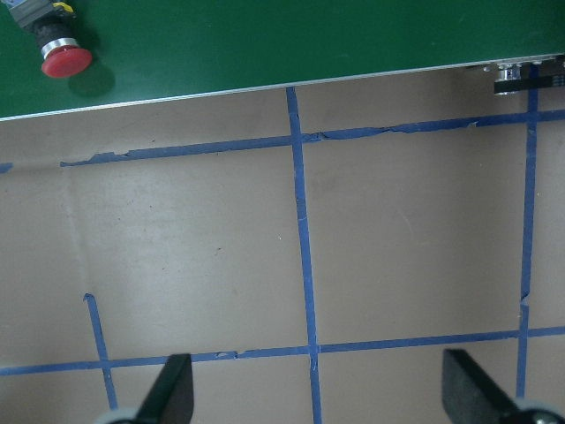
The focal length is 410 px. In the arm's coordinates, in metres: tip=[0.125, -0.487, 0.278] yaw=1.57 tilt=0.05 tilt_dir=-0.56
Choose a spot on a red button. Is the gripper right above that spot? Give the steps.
Red button: pixel (65, 62)
Where the gripper would land: (303, 224)
Offset right in the picture ≈ -0.187 m
Offset up in the picture ≈ 0.154 m
Picture right, in the arm's axes = (cos(yaw), sin(yaw)) = (cos(1.57), sin(1.57)) = (0.001, 1.000)
Picture up, in the arm's axes = (-sin(yaw), cos(yaw)) = (-1.000, 0.001)
Move = offset right × picture right + offset up × picture up = -0.187 × (0.001, 1.000) + 0.154 × (-1.000, 0.001) = (-0.154, -0.187) m
Goal = tip + move = (0.125, -0.487) + (-0.154, -0.187) = (-0.029, -0.674) m
Length of the move = √((-0.154)² + (-0.187)²) = 0.242 m
Lined up (within 0.02 m)? 0.242 ≥ 0.02, so no
